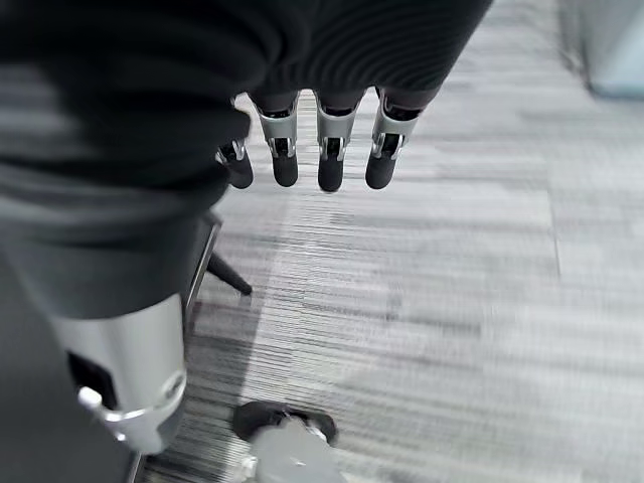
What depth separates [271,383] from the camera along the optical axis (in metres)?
0.600

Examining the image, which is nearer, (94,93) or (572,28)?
(94,93)

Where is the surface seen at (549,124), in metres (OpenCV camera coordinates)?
(0.511, -0.278, 0.669)

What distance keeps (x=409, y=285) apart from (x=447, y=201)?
0.197 metres

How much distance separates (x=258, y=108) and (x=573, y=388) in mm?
628

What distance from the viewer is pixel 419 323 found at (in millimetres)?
579

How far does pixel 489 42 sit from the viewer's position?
78.9 cm

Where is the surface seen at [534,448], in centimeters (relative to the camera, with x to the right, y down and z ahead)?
(34.7, 29.3, 48.3)

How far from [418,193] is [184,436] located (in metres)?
0.668

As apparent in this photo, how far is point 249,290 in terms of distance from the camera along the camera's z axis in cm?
66.4

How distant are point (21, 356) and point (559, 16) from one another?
1.196m

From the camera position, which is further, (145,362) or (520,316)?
(520,316)

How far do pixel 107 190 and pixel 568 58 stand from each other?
102.1 centimetres

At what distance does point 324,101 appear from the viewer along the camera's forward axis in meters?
0.130

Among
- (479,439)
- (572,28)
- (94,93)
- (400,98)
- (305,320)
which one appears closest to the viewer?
(94,93)

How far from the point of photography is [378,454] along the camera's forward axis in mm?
522

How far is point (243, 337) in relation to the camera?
64.5 centimetres

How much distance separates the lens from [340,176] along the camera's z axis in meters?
0.188

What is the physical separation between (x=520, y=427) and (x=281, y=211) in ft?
1.937

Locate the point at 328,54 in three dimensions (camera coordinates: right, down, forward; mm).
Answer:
(5, -47, 75)

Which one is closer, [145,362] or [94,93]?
[94,93]

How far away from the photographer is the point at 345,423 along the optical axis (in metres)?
0.549

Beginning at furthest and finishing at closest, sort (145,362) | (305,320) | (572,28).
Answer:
(572,28) > (305,320) > (145,362)
